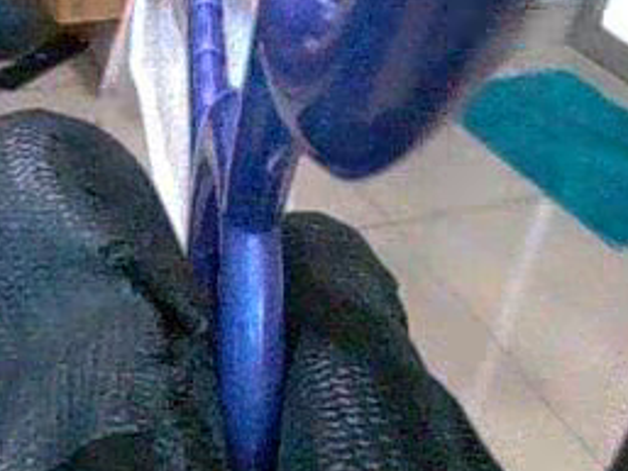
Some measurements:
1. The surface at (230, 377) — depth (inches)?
From the look of it, the surface at (230, 377) is 2.6 in from the camera.
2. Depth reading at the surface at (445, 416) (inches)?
The estimated depth of the surface at (445, 416) from the camera is 2.8 in.
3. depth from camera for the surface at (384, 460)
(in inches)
From where the picture was taken, the surface at (384, 460) is about 2.5 in away.
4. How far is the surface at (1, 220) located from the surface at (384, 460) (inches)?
Measured point to point, the surface at (1, 220) and the surface at (384, 460) are 1.6 in apart.
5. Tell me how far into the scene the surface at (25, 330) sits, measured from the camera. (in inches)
The distance between the lens and the surface at (25, 330) is 2.7 in.
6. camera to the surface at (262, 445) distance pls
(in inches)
From the look of it, the surface at (262, 445) is 2.6 in from the camera.
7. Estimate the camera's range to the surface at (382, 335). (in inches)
In camera coordinates, the surface at (382, 335) has a depth of 3.0 in.
